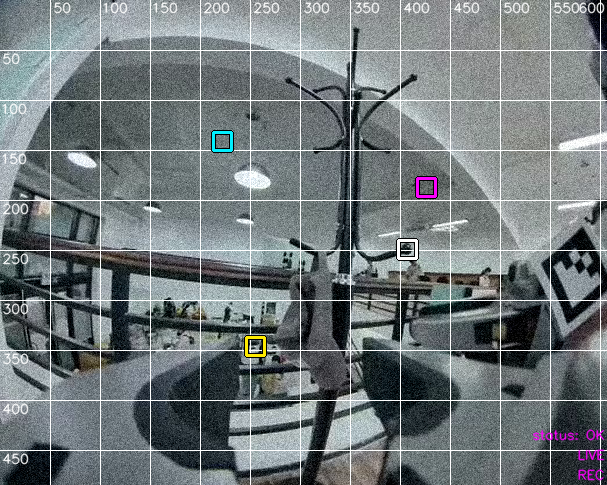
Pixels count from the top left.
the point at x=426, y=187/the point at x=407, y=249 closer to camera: the point at x=407, y=249
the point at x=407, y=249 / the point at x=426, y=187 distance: 4.46 meters
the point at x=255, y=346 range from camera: 5.00 meters
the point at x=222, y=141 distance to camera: 3.02 meters
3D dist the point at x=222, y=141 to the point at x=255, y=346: 5.69 meters
